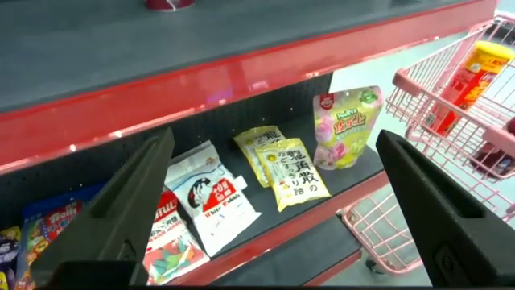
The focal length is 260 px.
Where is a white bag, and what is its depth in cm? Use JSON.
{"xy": [211, 200], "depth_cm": 56.3}
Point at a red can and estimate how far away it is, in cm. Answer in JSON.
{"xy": [475, 72], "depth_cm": 52.9}
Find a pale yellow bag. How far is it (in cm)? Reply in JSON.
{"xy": [294, 171], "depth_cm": 63.9}
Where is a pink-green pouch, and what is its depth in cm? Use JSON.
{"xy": [346, 127], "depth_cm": 61.1}
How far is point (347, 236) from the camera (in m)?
0.981
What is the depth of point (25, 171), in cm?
51.6
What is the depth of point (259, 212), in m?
0.588
